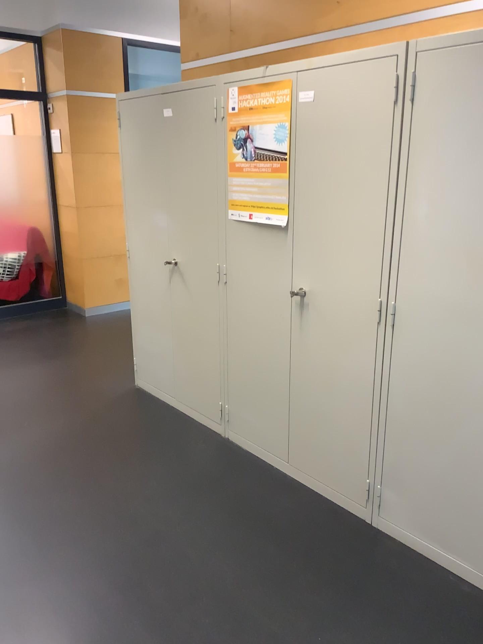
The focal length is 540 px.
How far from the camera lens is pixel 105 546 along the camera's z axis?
218 centimetres

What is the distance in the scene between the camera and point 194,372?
3.19 meters

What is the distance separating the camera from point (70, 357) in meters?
4.29

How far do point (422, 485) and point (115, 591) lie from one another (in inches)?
48.0

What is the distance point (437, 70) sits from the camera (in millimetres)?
1729

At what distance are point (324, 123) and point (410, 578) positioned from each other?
1.77 metres

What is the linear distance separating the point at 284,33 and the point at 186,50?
3.14 feet

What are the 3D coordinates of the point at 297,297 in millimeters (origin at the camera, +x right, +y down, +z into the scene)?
(252, -81, 2396)

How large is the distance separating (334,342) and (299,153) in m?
0.81

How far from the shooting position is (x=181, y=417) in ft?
10.7

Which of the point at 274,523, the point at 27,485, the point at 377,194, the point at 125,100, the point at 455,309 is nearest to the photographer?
the point at 455,309

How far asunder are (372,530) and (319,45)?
2.31 metres

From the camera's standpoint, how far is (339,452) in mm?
2393

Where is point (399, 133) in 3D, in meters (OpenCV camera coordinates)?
(0.56, -0.63, 1.87)

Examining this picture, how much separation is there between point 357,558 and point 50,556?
1216 millimetres

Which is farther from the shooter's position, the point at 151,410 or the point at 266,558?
the point at 151,410

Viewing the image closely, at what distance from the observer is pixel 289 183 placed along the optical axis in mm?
2314

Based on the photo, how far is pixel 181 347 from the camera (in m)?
3.25

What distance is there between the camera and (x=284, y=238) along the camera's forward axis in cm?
241

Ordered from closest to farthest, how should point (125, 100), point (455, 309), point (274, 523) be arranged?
1. point (455, 309)
2. point (274, 523)
3. point (125, 100)

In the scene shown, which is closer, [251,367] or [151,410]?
[251,367]

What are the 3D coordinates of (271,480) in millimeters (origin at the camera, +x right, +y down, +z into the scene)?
(154, 817, 2645)

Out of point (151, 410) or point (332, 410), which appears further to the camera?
point (151, 410)
